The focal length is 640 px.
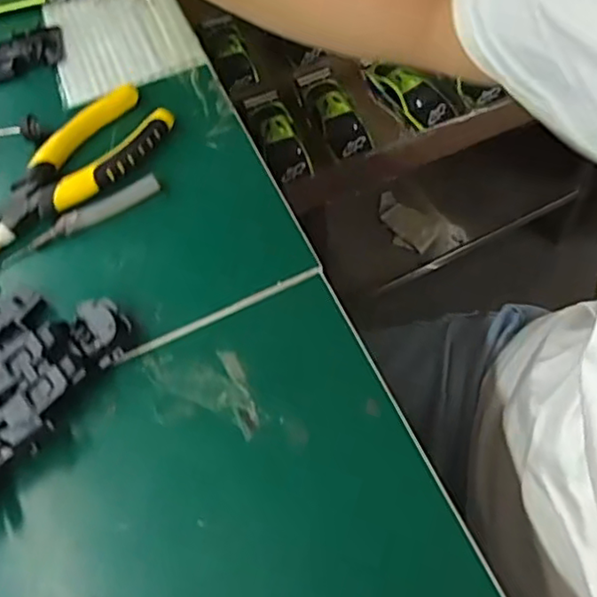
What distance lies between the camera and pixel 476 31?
322mm

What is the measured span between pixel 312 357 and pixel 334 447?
0.050 metres

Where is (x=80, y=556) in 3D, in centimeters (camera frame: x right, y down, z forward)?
(-11.1, 13.0, 33.3)

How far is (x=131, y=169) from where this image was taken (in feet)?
1.380

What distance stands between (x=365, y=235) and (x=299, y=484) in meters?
0.729

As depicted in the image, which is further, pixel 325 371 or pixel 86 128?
pixel 86 128

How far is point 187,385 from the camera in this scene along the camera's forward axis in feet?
1.184

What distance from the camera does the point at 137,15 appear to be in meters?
0.488

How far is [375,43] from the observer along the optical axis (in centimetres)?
38.3

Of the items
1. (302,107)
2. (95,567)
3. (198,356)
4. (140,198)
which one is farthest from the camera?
(302,107)

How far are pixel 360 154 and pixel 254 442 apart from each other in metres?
0.398

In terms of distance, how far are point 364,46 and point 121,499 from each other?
0.298 meters

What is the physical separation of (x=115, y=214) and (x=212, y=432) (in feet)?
0.522

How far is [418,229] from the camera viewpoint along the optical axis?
104.0cm

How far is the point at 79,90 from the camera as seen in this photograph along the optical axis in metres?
0.462

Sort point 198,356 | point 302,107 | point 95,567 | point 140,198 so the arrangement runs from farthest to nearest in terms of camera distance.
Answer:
point 302,107 → point 140,198 → point 198,356 → point 95,567

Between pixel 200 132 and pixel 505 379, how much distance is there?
280mm

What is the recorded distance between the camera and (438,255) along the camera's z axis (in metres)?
1.024

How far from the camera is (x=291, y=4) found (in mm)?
373

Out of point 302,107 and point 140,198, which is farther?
point 302,107

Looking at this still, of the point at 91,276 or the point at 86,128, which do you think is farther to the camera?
the point at 86,128

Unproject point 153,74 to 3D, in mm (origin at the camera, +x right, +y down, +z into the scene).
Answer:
(-111, -170, 468)

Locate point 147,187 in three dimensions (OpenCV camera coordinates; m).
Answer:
(-0.101, -0.074, 0.416)
